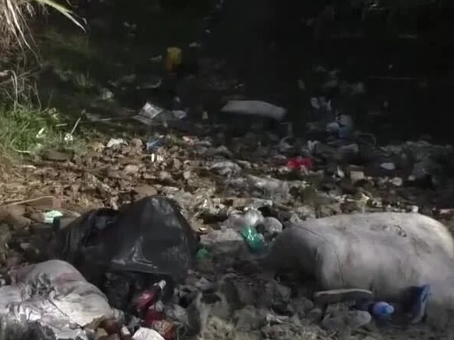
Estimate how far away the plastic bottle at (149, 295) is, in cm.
320.3
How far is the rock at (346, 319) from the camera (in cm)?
306.4
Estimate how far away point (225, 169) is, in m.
4.969
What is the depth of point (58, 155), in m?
5.191
